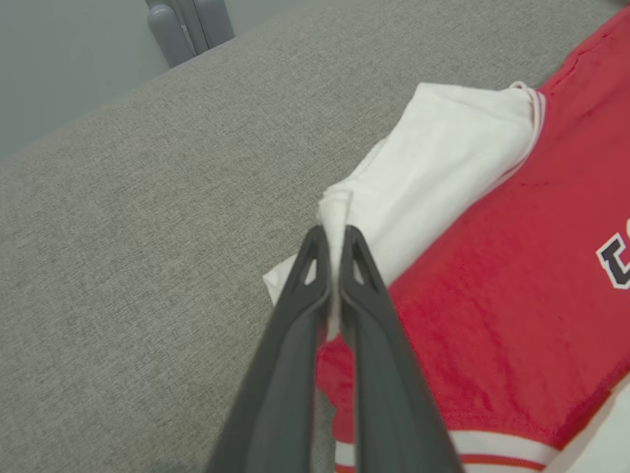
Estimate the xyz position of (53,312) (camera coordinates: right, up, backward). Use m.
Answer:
(-0.127, -0.037, -0.180)

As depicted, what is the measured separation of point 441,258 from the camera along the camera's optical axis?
0.585ft

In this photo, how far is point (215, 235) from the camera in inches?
7.60

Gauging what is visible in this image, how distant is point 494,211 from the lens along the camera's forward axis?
0.615 ft

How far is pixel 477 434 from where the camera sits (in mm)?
146

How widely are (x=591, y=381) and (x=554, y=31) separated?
9.41 inches

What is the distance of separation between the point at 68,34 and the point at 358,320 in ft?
1.83

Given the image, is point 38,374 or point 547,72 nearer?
point 38,374

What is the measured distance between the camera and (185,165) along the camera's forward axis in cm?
21.5

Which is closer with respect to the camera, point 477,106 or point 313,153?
point 477,106

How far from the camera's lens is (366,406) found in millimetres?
64

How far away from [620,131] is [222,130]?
0.24 m

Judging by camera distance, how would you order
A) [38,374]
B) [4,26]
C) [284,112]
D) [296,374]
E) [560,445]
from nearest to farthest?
1. [296,374]
2. [560,445]
3. [38,374]
4. [284,112]
5. [4,26]

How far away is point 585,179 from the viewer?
195 millimetres

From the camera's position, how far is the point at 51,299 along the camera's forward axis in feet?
0.60

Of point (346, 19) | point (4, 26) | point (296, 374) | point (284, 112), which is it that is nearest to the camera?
point (296, 374)

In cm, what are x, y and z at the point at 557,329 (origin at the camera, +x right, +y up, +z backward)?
(11.0, -4.2, -16.4)

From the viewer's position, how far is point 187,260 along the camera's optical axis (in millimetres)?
188

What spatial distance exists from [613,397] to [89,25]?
60.9 cm

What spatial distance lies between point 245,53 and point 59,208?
6.53 inches

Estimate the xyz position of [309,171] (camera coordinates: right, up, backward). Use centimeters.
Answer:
(-0.3, 3.7, -20.7)

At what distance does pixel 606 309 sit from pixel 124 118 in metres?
0.30

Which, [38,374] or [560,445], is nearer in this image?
[560,445]
